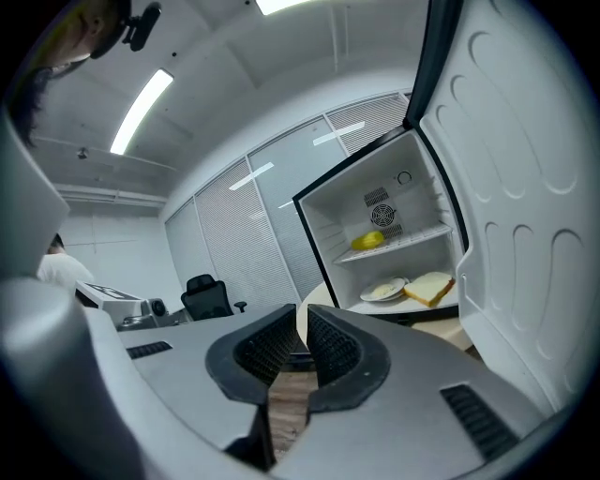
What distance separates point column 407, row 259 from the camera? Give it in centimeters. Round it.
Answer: The depth of point column 407, row 259 is 43 cm.
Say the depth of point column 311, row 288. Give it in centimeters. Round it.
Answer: From the viewpoint of this photo, point column 311, row 288 is 151 cm away.
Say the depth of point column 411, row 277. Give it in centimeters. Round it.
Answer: Measured from the camera, point column 411, row 277 is 43 cm away.
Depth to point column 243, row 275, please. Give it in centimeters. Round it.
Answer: Looking through the camera, point column 243, row 275 is about 170 cm away.
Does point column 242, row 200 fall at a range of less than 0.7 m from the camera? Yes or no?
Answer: No.
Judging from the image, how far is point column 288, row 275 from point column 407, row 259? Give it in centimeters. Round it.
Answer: Going straight from point column 288, row 275 to point column 407, row 259 covers 129 cm.
